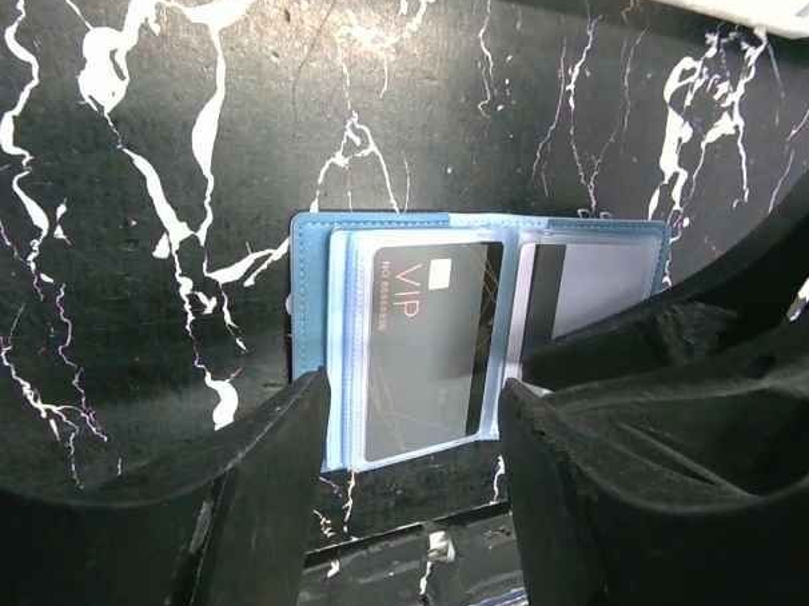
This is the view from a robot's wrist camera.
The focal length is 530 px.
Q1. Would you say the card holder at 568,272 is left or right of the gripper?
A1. Right

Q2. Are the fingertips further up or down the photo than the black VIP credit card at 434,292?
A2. Down

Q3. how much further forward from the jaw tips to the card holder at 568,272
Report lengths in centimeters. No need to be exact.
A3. 7 centimeters

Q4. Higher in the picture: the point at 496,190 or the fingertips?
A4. The point at 496,190

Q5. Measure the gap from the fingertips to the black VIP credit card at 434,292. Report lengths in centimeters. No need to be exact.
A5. 5 centimeters

